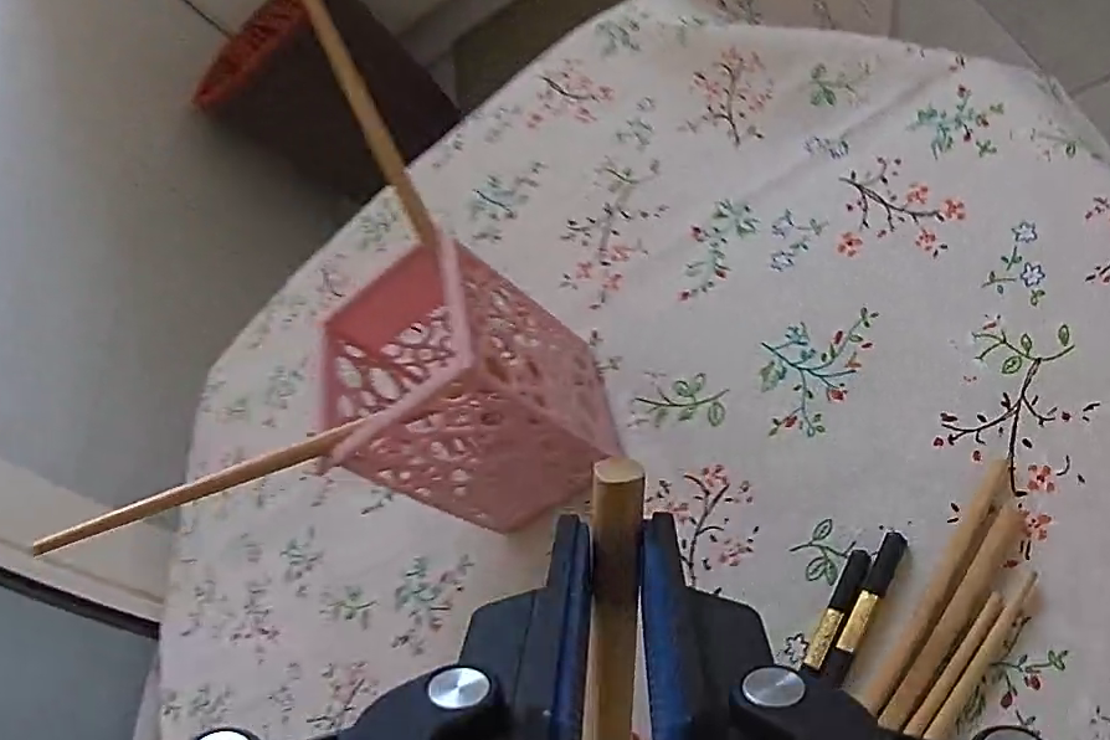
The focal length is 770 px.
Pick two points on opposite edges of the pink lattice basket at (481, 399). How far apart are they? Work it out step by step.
Physical span ≈ 12.1 cm
Edges: (339, 308), (574, 495)
Span in the image = √((574 - 339)² + (495 - 308)²) = 300 px
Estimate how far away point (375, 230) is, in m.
0.478
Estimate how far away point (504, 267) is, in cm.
39.5
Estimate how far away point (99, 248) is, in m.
0.679
